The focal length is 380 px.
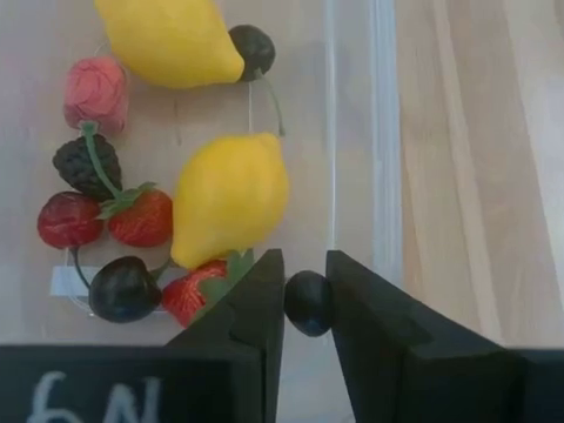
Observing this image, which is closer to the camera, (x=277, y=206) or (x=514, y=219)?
(x=277, y=206)

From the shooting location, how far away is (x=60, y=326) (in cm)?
14.8

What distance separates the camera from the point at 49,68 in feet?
0.557

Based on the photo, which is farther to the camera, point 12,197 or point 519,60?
point 519,60

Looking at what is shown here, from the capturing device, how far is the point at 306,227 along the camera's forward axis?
19.2cm

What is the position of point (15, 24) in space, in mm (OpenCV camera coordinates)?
(-124, -87, 169)

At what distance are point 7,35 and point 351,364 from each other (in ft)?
0.655

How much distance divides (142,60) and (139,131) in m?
0.037

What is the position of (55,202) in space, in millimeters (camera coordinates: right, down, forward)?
(-86, -3, 139)

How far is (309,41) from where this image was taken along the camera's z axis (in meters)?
0.218

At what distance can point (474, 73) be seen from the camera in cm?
25.2

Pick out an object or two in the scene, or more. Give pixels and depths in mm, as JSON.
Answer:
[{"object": "small dark round berry", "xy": [306, 301], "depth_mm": 98}]

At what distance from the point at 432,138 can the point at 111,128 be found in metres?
0.178

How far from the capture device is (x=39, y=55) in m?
0.170

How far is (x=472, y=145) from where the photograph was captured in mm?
240

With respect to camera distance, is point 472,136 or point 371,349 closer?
point 371,349

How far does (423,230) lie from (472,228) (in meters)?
0.034

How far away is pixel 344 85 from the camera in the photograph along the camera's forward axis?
21.9 cm
